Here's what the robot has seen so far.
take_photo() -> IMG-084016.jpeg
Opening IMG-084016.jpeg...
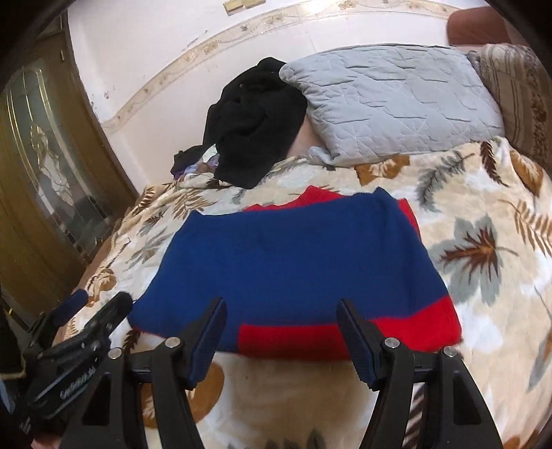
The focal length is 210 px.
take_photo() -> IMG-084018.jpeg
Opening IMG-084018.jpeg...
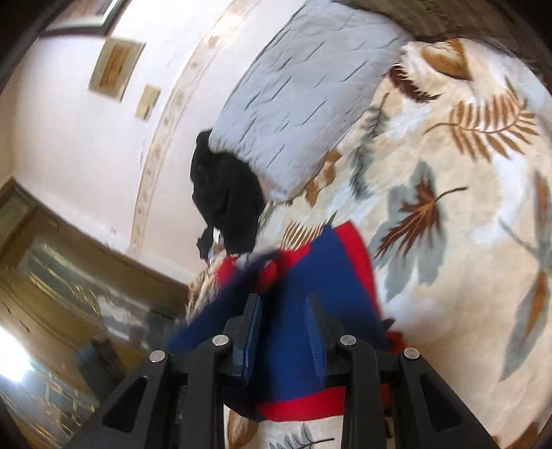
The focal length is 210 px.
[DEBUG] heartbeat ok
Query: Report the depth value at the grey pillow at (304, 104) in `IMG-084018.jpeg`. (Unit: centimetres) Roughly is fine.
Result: Around 38 cm.
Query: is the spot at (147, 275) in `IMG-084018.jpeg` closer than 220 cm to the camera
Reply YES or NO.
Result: YES
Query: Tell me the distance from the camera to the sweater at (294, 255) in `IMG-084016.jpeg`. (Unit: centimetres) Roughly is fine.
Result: 25 cm from the camera.
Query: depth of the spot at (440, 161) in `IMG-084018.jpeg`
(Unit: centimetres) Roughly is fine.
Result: Depth: 18 cm.
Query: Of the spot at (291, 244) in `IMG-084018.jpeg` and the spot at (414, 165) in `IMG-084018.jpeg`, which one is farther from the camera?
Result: It's the spot at (291, 244) in `IMG-084018.jpeg`.
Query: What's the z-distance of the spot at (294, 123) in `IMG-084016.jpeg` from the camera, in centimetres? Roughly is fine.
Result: That's 51 cm.
